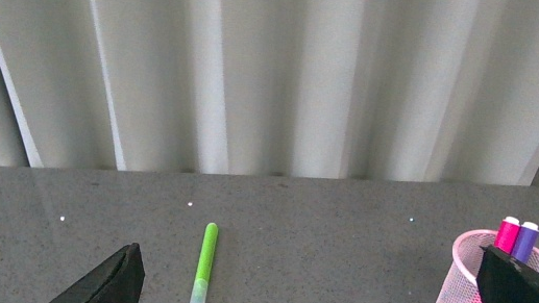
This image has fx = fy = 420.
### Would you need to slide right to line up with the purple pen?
yep

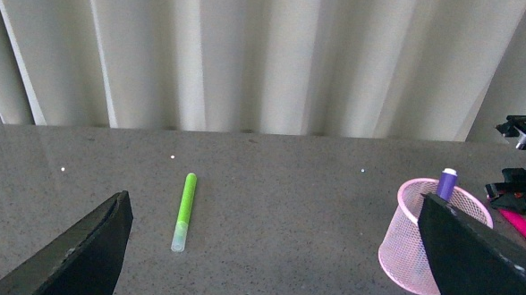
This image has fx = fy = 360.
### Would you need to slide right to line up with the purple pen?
yep

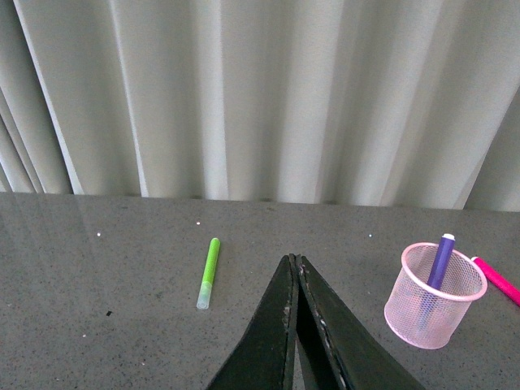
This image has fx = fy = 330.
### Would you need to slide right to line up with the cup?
yep

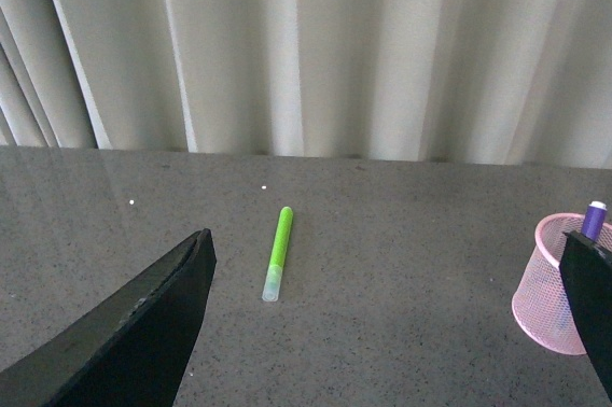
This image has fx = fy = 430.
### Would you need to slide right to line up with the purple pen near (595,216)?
yep

